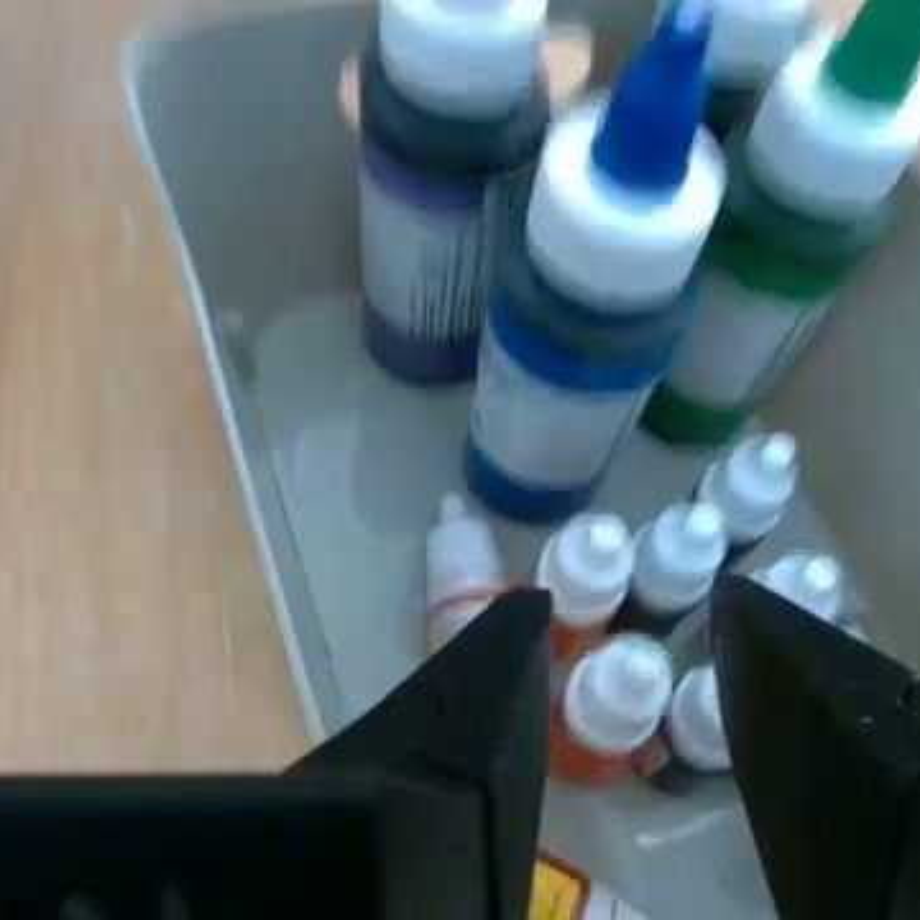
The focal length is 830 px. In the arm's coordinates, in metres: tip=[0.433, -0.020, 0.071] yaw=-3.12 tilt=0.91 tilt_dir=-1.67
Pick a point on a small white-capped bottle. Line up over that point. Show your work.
Small white-capped bottle: at (619, 681)
Going straight down, the gripper lands at: (584, 684)
Error right in the image ~ 0.006 m
Error up in the image ~ 0.001 m
Image right, in the arm's axes = (cos(yaw), sin(yaw)) = (cos(-3.12), sin(-3.12)) = (-1.000, -0.022)
Image up, in the arm's axes = (-sin(yaw), cos(yaw)) = (0.022, -1.000)
Move = error right * image right + error up * image up = 0.006 * (-1.000, -0.022) + 0.001 * (0.022, -1.000) = (-0.006, -0.001) m
Target = tip + move = (0.433, -0.020) + (-0.006, -0.001) = (0.427, -0.021) m
Distance to move = sqrt((-0.006)**2 + (-0.001)**2) = 0.006 m
Lined up before the move (within 0.02 m)? 0.006 < 0.02, so yes
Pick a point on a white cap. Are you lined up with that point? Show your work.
White cap: at (614, 241)
Going straight down, the gripper lands at: (584, 684)
Error right in the image ~ -0.003 m
Error up in the image ~ 0.050 m
Image right, in the arm's axes = (cos(yaw), sin(yaw)) = (cos(-3.12), sin(-3.12)) = (-1.000, -0.022)
Image up, in the arm's axes = (-sin(yaw), cos(yaw)) = (0.022, -1.000)
Move = error right * image right + error up * image up = -0.003 * (-1.000, -0.022) + 0.050 * (0.022, -1.000) = (0.004, -0.050) m
Target = tip + move = (0.433, -0.020) + (0.004, -0.050) = (0.437, -0.070) m
Distance to move = sqrt(0.004**2 + (-0.050)**2) = 0.050 m
Lined up (within 0.02 m)? 0.050 >= 0.02, so no
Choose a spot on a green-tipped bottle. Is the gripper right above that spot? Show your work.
Green-tipped bottle: at (824, 152)
Going straight down, the gripper lands at: (584, 684)
Error right in the image ~ 0.033 m
Error up in the image ~ 0.073 m
Image right, in the arm's axes = (cos(yaw), sin(yaw)) = (cos(-3.12), sin(-3.12)) = (-1.000, -0.022)
Image up, in the arm's axes = (-sin(yaw), cos(yaw)) = (0.022, -1.000)
Move = error right * image right + error up * image up = 0.033 * (-1.000, -0.022) + 0.073 * (0.022, -1.000) = (-0.031, -0.074) m
Target = tip + move = (0.433, -0.020) + (-0.031, -0.074) = (0.402, -0.094) m
Distance to move = sqrt((-0.031)**2 + (-0.074)**2) = 0.080 m
Lined up (within 0.02 m)? 0.080 >= 0.02, so no
